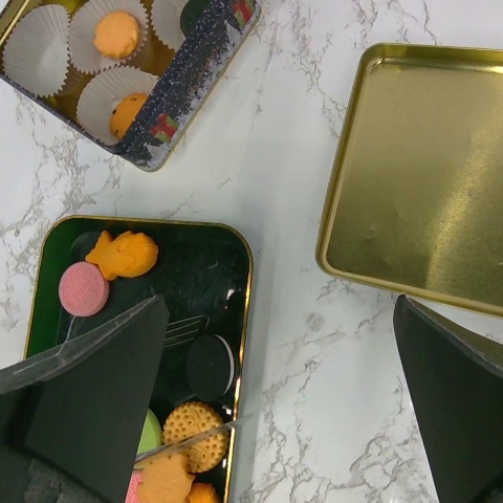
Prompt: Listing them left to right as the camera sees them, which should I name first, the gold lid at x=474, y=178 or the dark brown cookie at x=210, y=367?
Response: the dark brown cookie

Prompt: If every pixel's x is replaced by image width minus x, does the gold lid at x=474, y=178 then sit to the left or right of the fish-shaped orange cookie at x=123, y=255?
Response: left

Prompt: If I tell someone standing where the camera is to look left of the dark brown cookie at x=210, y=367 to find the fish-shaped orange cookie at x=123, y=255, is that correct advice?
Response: yes

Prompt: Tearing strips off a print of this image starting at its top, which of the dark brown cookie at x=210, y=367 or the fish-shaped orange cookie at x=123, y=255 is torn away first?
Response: the fish-shaped orange cookie

